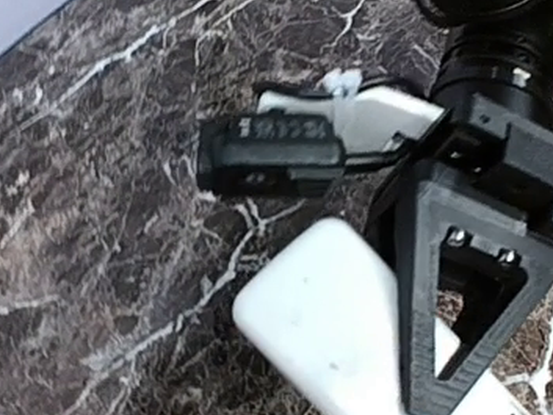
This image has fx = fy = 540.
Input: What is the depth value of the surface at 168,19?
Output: 21.5 inches
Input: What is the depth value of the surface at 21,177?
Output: 16.5 inches
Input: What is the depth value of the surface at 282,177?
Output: 7.8 inches
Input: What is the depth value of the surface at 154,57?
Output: 19.9 inches
